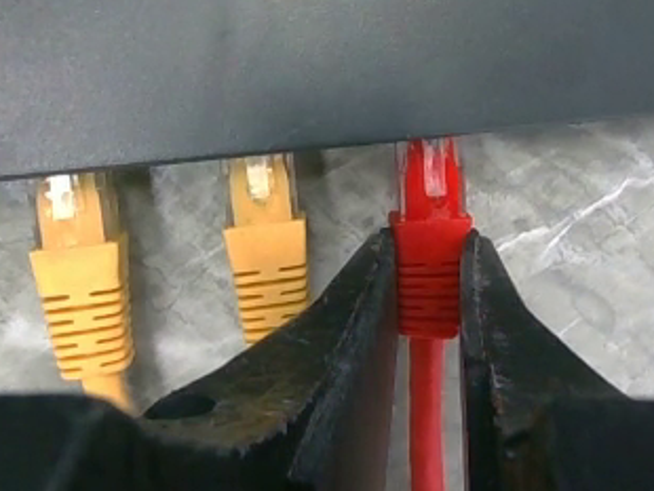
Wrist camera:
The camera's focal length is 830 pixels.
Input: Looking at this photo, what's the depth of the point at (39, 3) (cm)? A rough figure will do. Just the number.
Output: 12
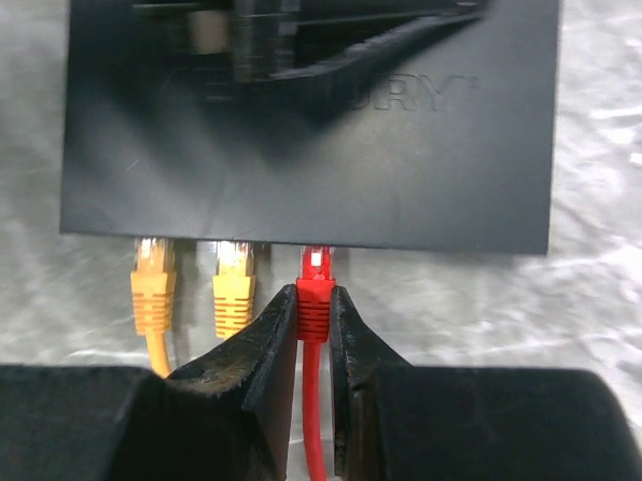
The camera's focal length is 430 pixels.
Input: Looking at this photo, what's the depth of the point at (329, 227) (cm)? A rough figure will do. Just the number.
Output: 13
